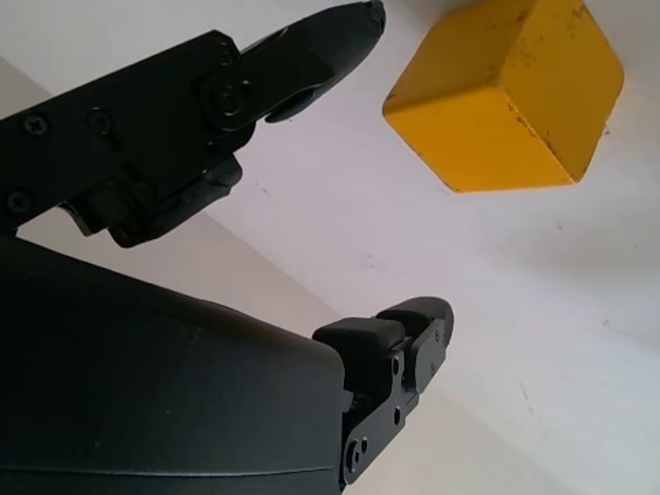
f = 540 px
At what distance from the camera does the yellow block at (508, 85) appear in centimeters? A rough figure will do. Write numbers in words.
fifteen centimetres

